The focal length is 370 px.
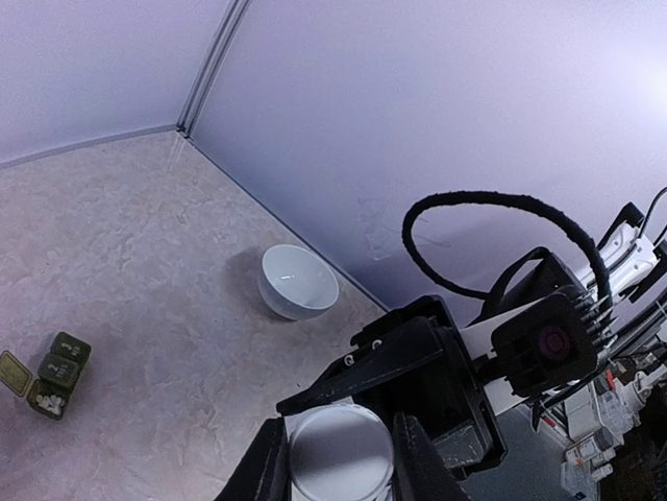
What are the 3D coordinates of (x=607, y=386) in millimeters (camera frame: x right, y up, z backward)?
(671, -334, -692)

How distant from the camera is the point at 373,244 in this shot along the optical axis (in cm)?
72.5

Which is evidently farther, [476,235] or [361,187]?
[361,187]

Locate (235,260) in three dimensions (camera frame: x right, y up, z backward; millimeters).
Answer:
(-154, -14, -555)

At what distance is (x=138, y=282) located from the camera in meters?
0.429

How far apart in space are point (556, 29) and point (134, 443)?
0.792 m

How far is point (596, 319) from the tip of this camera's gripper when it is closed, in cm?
9.8

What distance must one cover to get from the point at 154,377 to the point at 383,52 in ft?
1.988

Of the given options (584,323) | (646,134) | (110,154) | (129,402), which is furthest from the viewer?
(110,154)

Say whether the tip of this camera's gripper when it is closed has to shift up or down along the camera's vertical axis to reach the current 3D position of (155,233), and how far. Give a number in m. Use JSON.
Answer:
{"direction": "up", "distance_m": 0.077}

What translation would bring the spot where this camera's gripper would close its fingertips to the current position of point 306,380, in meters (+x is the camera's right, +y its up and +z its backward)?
(-0.038, -0.120, -0.373)

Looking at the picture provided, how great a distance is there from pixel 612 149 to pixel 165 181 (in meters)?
0.769

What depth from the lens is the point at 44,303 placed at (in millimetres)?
329

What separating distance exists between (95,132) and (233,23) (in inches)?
14.16

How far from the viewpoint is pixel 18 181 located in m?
0.404

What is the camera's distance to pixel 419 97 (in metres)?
0.586

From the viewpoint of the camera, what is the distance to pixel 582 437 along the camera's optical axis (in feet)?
2.049

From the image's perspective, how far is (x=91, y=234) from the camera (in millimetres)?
433

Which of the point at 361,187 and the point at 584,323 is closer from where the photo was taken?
the point at 584,323

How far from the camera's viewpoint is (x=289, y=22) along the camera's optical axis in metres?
0.624

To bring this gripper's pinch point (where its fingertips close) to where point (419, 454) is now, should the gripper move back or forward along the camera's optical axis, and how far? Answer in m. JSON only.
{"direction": "back", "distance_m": 0.023}

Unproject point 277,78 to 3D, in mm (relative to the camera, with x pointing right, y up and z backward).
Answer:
(-114, 345, -680)

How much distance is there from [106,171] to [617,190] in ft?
2.829

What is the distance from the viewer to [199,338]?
0.426 metres

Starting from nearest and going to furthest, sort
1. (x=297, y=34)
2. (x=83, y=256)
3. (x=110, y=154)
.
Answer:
(x=83, y=256) → (x=110, y=154) → (x=297, y=34)

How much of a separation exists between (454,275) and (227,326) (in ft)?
1.401

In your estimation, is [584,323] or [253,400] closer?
[584,323]
